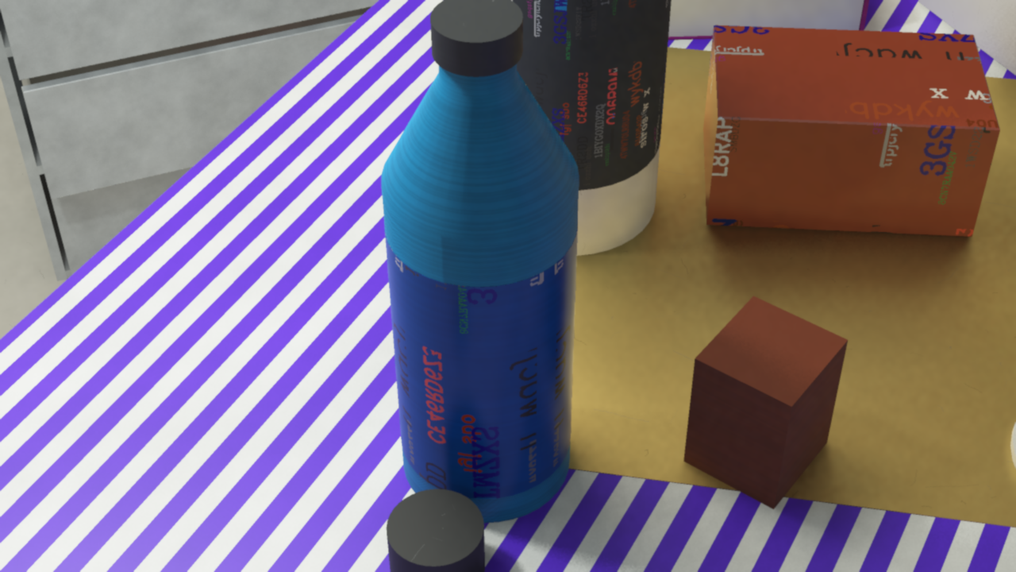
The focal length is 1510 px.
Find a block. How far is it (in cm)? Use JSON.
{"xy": [763, 400], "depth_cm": 57.7}
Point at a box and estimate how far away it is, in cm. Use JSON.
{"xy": [847, 130], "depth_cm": 69.7}
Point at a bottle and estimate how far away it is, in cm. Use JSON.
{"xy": [482, 272], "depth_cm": 51.5}
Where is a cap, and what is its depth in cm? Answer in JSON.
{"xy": [436, 534], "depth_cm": 56.9}
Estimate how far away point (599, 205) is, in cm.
70.7
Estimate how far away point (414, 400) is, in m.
0.574
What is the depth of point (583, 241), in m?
0.720
